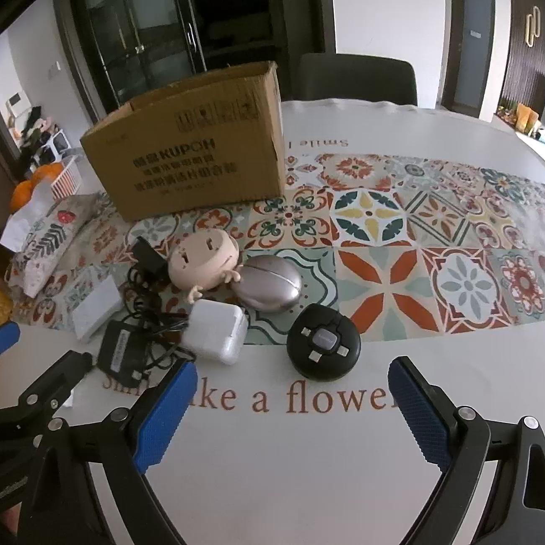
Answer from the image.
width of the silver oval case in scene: 59 mm
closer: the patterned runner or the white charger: The white charger
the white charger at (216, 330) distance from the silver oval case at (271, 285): 55 mm
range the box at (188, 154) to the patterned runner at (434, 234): 281 mm
